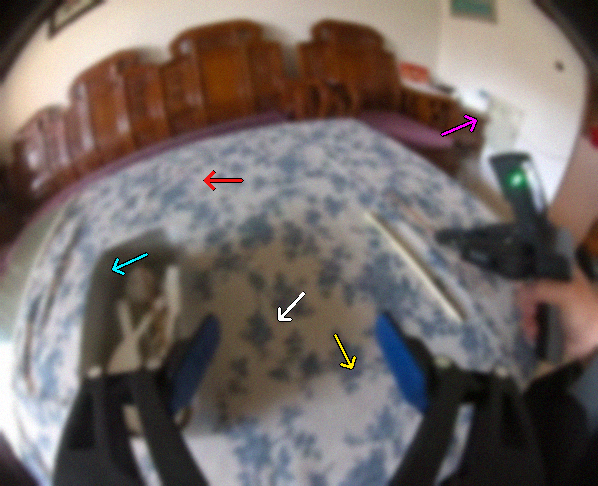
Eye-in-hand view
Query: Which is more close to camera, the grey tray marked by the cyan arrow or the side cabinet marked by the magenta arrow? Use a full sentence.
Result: Comparing the grey tray marked by the cyan arrow with the side cabinet marked by the magenta arrow, the nearer to the camera is the grey tray.
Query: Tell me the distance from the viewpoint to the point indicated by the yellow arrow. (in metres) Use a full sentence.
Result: Measured from the camera, the point indicated by the yellow arrow is 0.179 m away.
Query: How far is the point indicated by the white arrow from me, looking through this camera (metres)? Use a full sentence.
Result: The camera is separated from the point indicated by the white arrow by 0.213 m.
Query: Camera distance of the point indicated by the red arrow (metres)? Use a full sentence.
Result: The point indicated by the red arrow has a depth from the camera of 0.401 m.
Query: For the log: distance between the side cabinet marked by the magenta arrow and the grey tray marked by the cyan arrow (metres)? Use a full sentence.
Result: The straight-line distance between the side cabinet marked by the magenta arrow and the grey tray marked by the cyan arrow is 1.885 m.
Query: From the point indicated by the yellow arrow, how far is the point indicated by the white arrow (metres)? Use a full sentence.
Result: A straight line from the point indicated by the yellow arrow to the point indicated by the white arrow would be 0.080 m long.
